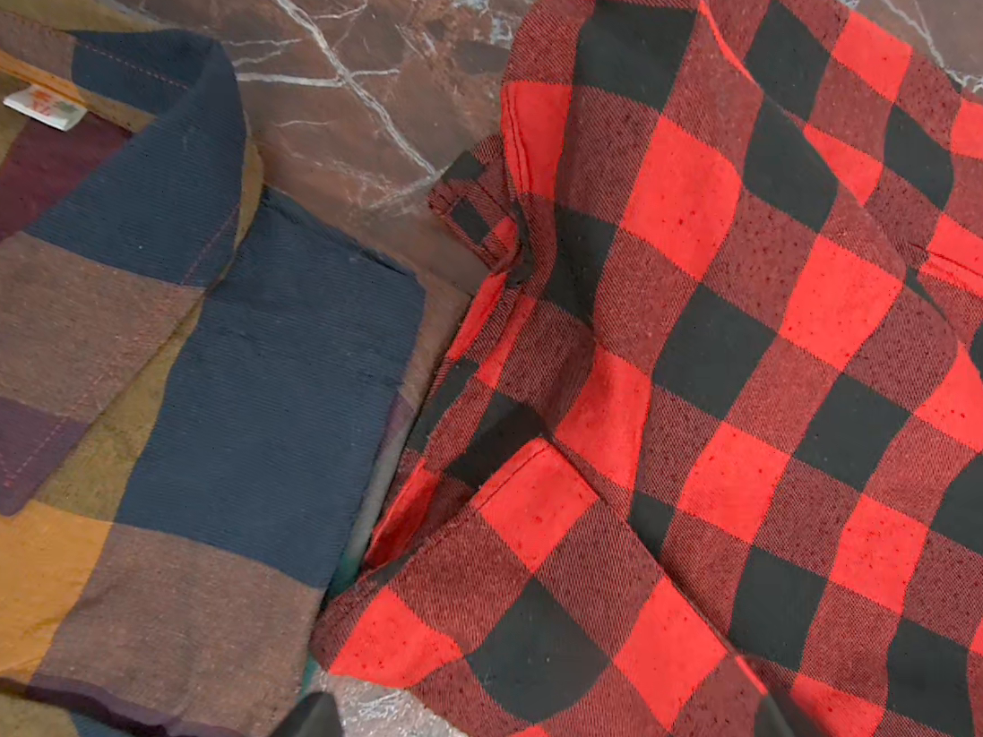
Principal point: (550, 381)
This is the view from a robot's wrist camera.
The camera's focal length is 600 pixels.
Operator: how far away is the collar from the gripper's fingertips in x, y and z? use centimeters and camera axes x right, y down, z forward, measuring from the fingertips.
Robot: (-16.3, -6.5, 9.6)
